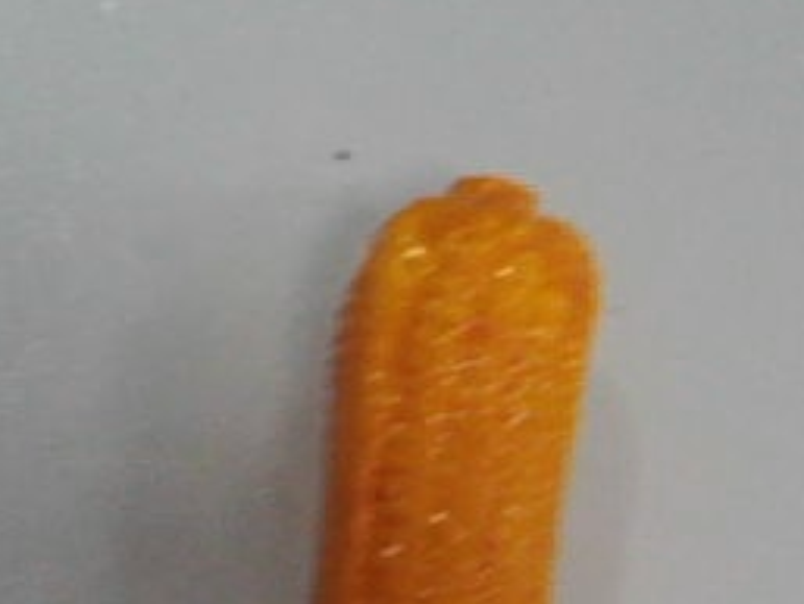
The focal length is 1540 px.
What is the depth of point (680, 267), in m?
0.316
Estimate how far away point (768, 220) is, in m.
0.318
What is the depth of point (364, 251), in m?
0.317
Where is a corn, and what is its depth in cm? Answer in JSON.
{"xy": [464, 336], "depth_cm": 26.8}
